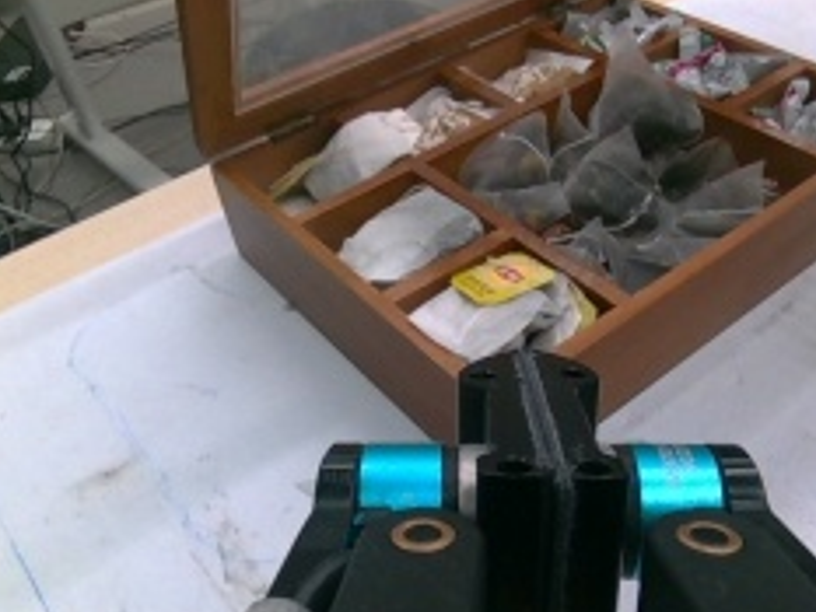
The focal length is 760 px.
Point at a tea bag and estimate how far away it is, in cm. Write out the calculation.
Position in the image: (425, 225)
Endpoints: (349, 264), (461, 206)
Size in pixels = sqrt((461 - 349)^2 + (264 - 206)^2) = 126 px
Physical size: about 5.1 cm
Depth = focal length * physical size / size in pixels = 760 * 5.1 / 126 = 30.8 cm
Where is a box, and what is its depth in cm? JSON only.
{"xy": [443, 36], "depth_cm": 37.5}
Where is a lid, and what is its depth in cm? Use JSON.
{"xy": [292, 50], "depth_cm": 31.8}
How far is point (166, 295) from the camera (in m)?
0.36
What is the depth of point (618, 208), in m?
0.31
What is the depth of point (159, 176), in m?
1.56
